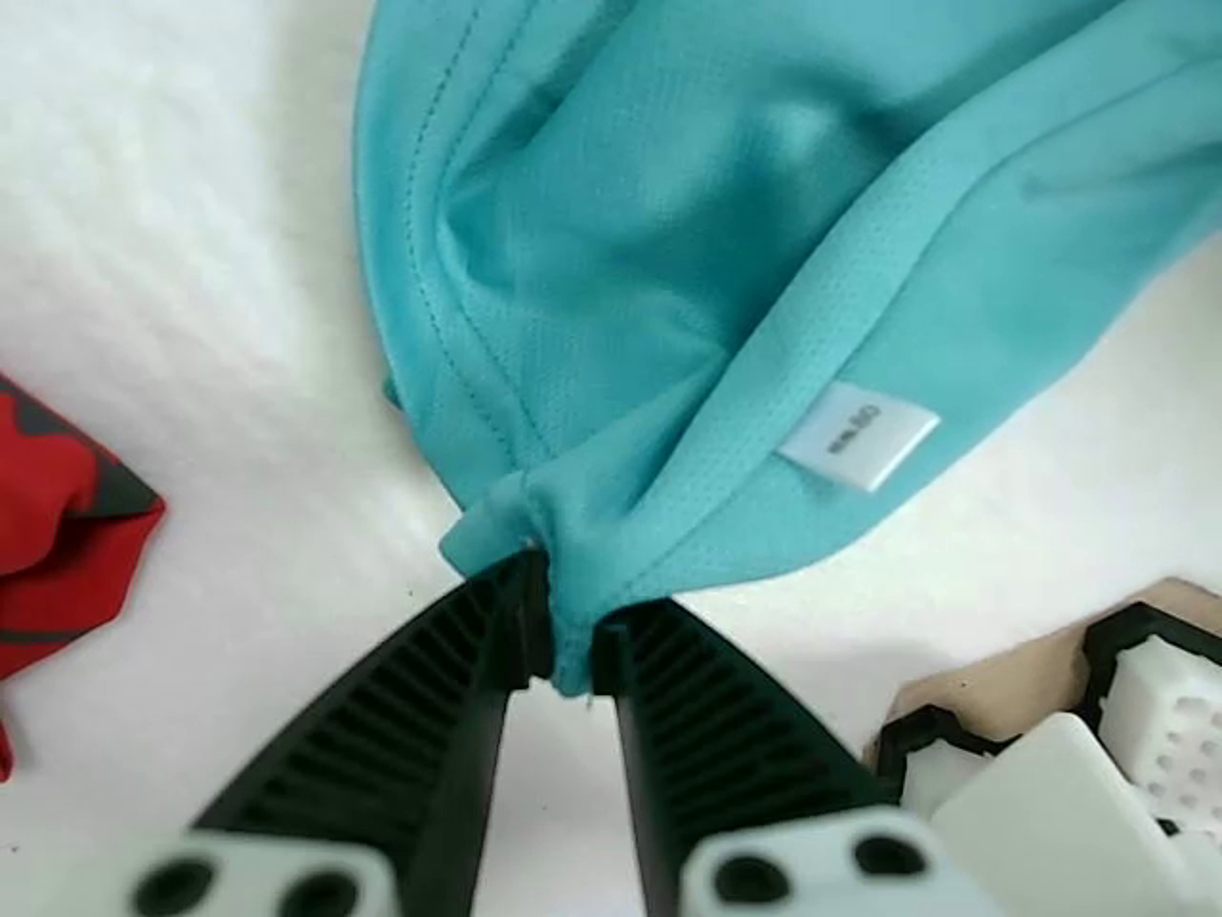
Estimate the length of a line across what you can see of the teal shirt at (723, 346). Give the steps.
True span ≈ 12.7 cm
Endpoints: (384, 346), (1089, 346)
Apparent span = 1089 - 384 = 705 px
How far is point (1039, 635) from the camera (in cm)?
20.5
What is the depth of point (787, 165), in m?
0.141
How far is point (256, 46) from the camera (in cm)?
13.3
